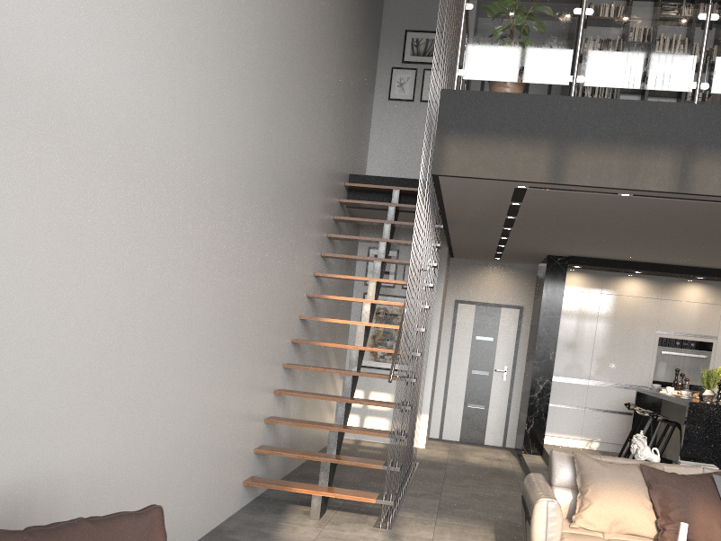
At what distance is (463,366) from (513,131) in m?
6.08

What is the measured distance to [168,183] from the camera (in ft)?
13.5

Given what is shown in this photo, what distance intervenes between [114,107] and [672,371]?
8.49m

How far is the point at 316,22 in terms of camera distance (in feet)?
23.4

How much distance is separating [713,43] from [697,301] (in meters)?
5.05

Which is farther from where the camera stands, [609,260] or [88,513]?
[609,260]

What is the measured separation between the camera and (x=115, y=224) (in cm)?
354

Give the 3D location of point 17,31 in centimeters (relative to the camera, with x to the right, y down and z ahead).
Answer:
(-114, -78, 276)

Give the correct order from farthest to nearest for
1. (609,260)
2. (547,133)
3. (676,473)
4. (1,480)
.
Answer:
(609,260)
(547,133)
(676,473)
(1,480)

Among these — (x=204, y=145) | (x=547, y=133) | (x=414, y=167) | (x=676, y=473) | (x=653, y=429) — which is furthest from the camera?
(x=414, y=167)

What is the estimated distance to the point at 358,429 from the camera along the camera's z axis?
638 centimetres

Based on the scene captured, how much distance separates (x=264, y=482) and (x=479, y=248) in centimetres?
513

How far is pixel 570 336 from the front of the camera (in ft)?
33.7

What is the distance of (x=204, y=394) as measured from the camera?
16.0ft

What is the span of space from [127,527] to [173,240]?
7.40ft

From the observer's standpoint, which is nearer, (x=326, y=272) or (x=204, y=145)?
(x=204, y=145)

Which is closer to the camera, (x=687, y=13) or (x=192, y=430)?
(x=192, y=430)

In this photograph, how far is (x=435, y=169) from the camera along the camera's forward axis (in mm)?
5910

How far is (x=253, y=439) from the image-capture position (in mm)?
6123

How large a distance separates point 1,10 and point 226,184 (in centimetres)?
241

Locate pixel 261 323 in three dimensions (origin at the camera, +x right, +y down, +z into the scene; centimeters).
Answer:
(-77, 41, 608)

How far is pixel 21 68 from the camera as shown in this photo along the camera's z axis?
2.79 metres

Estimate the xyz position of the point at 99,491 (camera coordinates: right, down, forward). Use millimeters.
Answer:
(-1204, 1005, 3483)
